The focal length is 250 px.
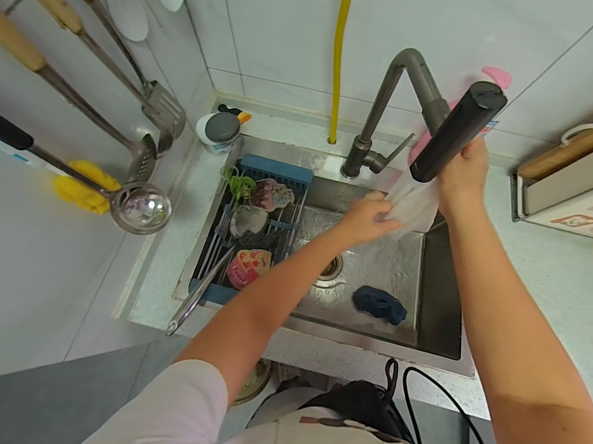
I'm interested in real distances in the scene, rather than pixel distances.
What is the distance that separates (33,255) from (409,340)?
827mm

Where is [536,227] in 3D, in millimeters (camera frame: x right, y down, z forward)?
(611, 14, 649)

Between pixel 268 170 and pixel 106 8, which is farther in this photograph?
pixel 268 170

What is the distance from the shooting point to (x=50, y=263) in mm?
375

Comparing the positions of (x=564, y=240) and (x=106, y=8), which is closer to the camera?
(x=106, y=8)

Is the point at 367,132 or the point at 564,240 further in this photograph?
the point at 564,240

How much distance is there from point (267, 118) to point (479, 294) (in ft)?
2.134

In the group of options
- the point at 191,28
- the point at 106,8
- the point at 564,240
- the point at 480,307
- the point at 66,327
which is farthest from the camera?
the point at 564,240

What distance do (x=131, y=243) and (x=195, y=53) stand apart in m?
0.455

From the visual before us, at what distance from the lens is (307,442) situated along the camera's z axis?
0.811 feet

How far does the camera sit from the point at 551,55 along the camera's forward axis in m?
0.449

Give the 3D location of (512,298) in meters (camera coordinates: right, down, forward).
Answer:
(0.231, 0.083, 0.273)

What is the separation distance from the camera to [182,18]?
20.30 inches

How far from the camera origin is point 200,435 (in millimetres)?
189

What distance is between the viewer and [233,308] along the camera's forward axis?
1.058 ft

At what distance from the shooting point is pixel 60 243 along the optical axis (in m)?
0.381

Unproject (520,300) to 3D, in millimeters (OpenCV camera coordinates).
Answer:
(238, 84, 271)

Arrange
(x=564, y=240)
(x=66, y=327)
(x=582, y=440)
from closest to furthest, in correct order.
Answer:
1. (x=582, y=440)
2. (x=66, y=327)
3. (x=564, y=240)

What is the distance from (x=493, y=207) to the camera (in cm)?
66.5

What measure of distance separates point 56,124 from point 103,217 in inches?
6.03

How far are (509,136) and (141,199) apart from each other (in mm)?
834

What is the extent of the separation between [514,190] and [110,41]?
90.3cm

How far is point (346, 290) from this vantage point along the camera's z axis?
0.775 m
